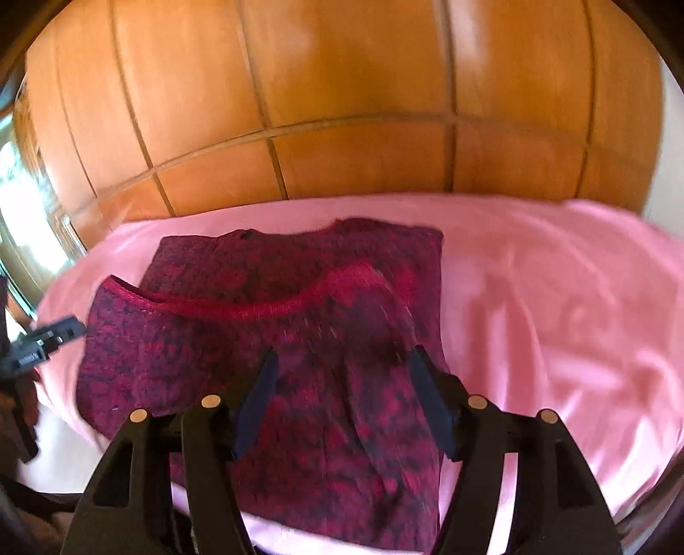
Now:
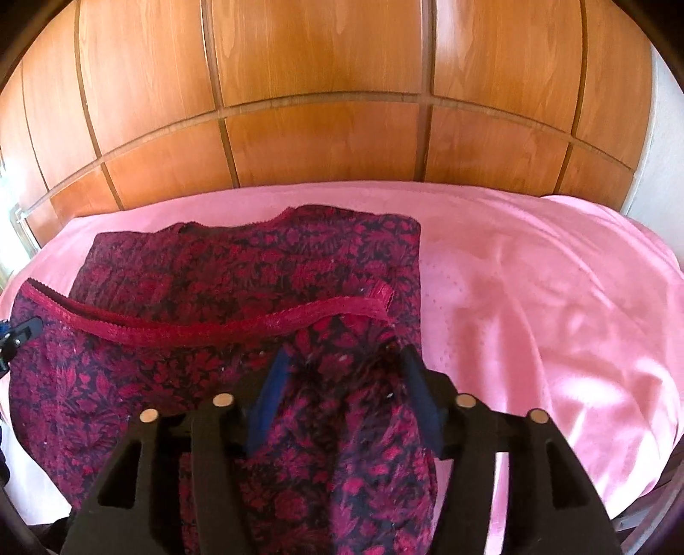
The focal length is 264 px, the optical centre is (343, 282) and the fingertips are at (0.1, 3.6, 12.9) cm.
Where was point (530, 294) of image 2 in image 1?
[536, 291]
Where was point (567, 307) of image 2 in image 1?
[571, 302]
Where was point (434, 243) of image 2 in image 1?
[455, 248]
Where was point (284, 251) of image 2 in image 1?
[336, 253]
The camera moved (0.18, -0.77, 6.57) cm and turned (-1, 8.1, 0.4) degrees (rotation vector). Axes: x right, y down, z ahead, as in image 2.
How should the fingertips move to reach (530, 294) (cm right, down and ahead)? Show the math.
Match in image 1: (536, 291)
Lens distortion: too large to triangulate
Depth by eye ≈ 21.8 cm
Right of the camera ≈ 19.0 cm
Down from the camera ≈ 1.3 cm
Offset = (right, down, depth) - fingertips = (19.0, 1.3, 21.8) - (0.1, 3.6, 12.9) = (18.9, -2.3, 8.9) cm
If I closed now, would that point be between the fingertips? no
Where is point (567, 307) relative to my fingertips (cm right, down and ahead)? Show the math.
Match in image 1: (571, 302)
Lens distortion: too large to triangulate
Depth by eye ≈ 20.1 cm
Right of the camera ≈ 23.5 cm
Down from the camera ≈ 2.7 cm
Offset = (right, down, depth) - fingertips = (23.5, 2.7, 20.1) - (0.1, 3.6, 12.9) = (23.4, -0.9, 7.2) cm
If I closed now, would that point be between the fingertips? no
